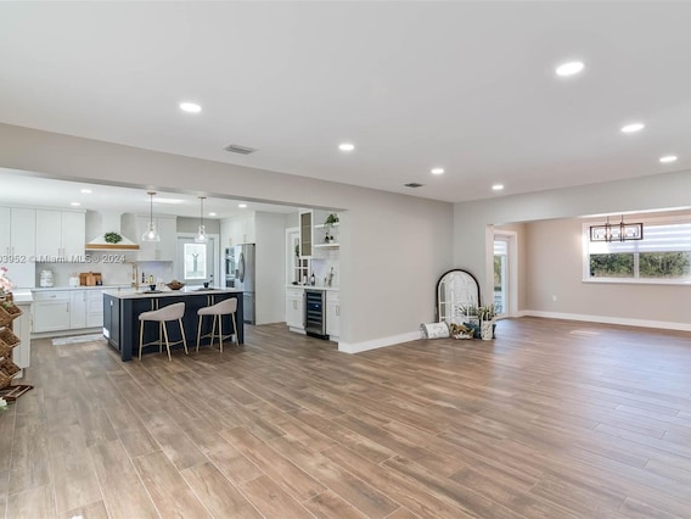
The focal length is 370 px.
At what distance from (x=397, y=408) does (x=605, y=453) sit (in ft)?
5.53

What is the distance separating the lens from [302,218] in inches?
315

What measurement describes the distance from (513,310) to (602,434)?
6.87 m

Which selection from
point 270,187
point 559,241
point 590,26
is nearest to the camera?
point 590,26

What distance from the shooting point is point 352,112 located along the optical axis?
305 cm

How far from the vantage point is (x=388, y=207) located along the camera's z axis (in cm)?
651

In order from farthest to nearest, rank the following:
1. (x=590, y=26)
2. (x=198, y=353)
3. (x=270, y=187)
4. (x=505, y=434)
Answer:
(x=198, y=353)
(x=270, y=187)
(x=505, y=434)
(x=590, y=26)

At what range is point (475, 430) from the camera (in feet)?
10.1

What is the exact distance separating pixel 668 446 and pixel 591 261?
22.6ft

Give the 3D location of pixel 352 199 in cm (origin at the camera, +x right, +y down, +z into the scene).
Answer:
(12, -96, 594)

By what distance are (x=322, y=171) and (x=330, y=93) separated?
2.32m

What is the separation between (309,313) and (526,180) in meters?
4.46

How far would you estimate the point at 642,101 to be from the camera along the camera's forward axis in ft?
9.16

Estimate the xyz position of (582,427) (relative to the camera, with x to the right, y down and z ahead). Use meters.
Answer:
(2.02, 1.43, 3.11)

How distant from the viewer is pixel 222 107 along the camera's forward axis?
2966 mm

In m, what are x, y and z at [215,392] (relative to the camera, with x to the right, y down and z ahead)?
(-1.42, 1.47, 4.16)

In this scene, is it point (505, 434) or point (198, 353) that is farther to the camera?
point (198, 353)

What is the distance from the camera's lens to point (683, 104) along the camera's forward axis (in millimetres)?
2834

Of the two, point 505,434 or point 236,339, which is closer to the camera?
point 505,434

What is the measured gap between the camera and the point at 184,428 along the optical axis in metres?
3.28

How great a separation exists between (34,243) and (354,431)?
798cm

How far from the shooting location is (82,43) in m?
2.11

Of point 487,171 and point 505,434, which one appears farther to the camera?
point 487,171
